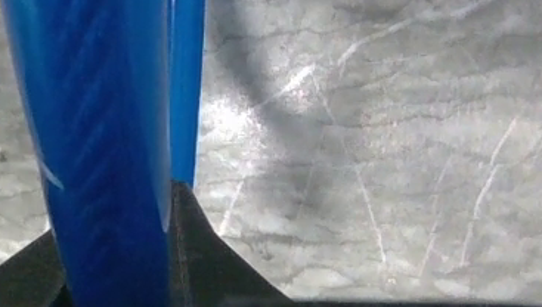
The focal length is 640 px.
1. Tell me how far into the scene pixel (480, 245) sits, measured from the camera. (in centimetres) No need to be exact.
20 cm
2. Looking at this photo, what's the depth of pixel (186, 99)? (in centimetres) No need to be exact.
20 cm
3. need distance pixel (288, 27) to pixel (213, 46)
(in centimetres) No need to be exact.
3 cm
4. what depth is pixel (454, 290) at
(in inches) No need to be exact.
8 in
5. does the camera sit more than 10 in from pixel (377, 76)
no
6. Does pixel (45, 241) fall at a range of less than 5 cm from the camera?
no
